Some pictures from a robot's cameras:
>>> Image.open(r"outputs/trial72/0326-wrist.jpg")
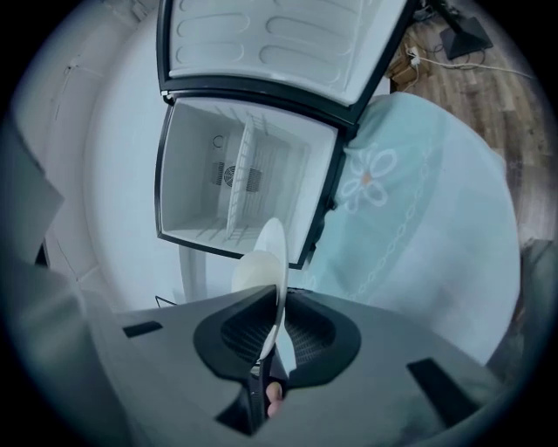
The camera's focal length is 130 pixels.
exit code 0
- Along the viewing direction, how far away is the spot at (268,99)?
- Around 20.5 centimeters
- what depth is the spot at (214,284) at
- Around 105.4 centimeters
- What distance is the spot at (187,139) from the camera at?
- Around 28.8 centimeters
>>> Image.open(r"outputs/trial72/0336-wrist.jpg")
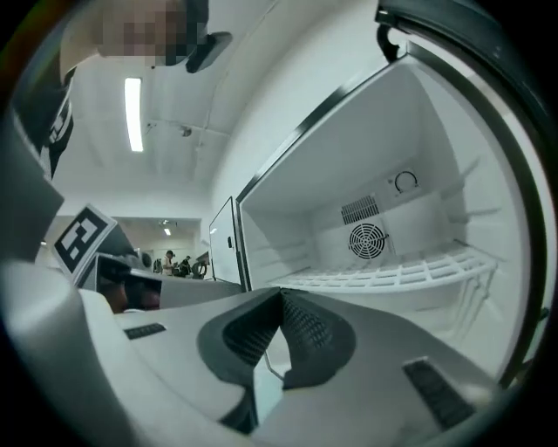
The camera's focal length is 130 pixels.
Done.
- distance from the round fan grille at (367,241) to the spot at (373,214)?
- Around 6.0 centimeters
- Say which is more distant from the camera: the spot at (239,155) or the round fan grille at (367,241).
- The spot at (239,155)
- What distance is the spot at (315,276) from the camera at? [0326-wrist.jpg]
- Around 32.8 centimeters
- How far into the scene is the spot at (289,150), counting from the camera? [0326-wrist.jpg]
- Around 44.3 centimeters
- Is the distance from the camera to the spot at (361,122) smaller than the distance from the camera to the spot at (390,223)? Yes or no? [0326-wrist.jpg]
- No
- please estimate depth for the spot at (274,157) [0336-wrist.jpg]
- Around 19.0 centimeters
